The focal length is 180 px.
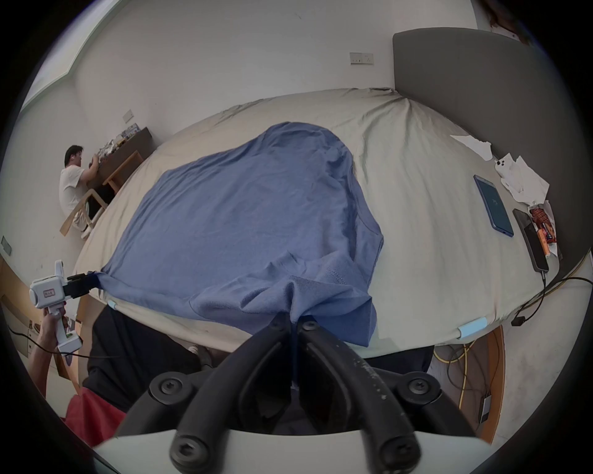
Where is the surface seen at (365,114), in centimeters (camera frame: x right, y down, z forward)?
(26.2, -46.8, 52.4)

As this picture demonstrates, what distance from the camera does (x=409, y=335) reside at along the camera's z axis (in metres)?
0.15

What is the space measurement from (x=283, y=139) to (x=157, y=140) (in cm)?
177.3

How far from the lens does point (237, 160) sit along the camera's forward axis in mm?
438

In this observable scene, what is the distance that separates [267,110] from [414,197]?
87.1cm

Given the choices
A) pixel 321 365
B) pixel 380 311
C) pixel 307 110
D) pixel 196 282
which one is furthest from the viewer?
pixel 307 110

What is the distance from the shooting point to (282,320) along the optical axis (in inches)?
3.64

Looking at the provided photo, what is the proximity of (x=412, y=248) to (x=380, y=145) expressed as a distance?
0.30 m

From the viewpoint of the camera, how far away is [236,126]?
693mm

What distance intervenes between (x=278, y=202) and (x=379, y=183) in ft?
0.62

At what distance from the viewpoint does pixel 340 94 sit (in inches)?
31.81

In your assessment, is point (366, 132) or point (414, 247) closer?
point (414, 247)

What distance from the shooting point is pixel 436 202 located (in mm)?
241

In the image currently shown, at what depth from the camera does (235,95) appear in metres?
1.02

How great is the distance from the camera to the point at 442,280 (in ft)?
0.56

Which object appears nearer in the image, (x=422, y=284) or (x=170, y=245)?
(x=422, y=284)

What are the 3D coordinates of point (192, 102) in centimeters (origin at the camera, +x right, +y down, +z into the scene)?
(-87.5, -113.6, 100.7)

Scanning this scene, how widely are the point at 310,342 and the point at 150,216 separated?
0.54m

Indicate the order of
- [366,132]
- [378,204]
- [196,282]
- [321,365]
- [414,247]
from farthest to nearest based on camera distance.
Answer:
[366,132] > [378,204] > [196,282] > [414,247] > [321,365]

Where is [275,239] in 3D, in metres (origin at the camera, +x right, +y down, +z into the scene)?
(-0.032, 0.002, 0.256)

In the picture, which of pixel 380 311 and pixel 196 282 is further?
pixel 196 282

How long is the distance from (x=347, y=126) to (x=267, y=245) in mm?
454

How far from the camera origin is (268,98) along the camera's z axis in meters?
1.02
